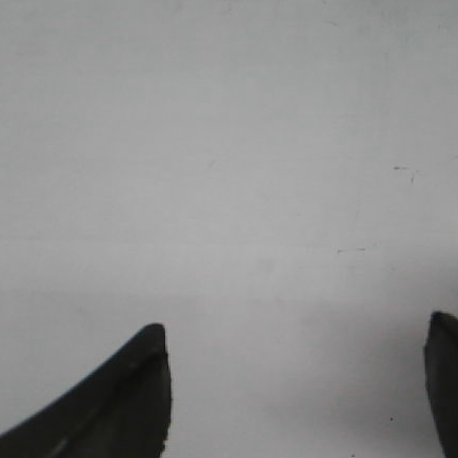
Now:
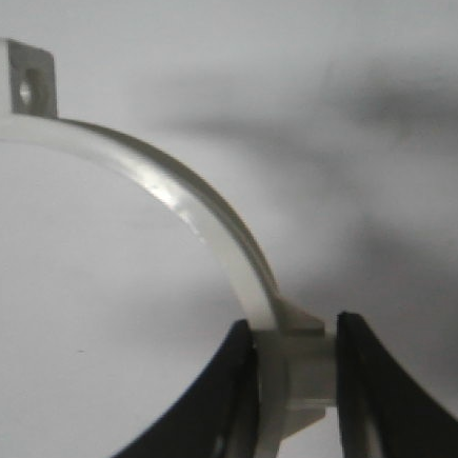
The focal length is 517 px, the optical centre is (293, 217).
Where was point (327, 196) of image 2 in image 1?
[131, 44]
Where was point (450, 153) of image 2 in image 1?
[204, 24]
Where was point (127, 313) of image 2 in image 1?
[6, 104]
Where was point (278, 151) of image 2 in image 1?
[107, 16]
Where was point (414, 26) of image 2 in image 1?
out of view
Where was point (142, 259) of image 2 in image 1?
[21, 73]
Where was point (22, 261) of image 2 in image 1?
out of view
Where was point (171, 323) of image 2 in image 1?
[28, 113]
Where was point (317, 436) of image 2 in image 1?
[101, 194]
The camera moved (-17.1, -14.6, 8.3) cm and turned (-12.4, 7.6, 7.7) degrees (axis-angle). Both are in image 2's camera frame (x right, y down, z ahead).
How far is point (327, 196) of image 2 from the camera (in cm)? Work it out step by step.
Match in image 1: (131, 44)
Lens distortion: small
Without the rotation = (131, 44) rotated by (12.4, -7.6, -7.7) degrees = (-4, -74)
Shift in x = -4 - 327 = -331 px
Pixels from centre = -4 - 293 = -297 px
Depth = (focal length * move right - pixels from centre * move ahead) / shift = (517 * (-17.1) - (-297) * 8.3) / (-331) = (-8840.7 - (-2465.1)) / (-331) = -6375.6 / (-331) = 19.3 cm
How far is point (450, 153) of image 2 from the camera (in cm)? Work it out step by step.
Match in image 1: (204, 24)
Lens distortion: small
Without the rotation = (204, 24) rotated by (12.4, -7.6, -7.7) degrees = (79, -106)
Shift in x = 79 - 450 = -371 px
Pixels from centre = 79 - 293 = -214 px
Depth = (focal length * move right - pixels from centre * move ahead) / shift = (517 * (-17.1) - (-214) * 8.3) / (-371) = (-8840.7 - (-1776.2)) / (-371) = -7064.5 / (-371) = 19.0 cm
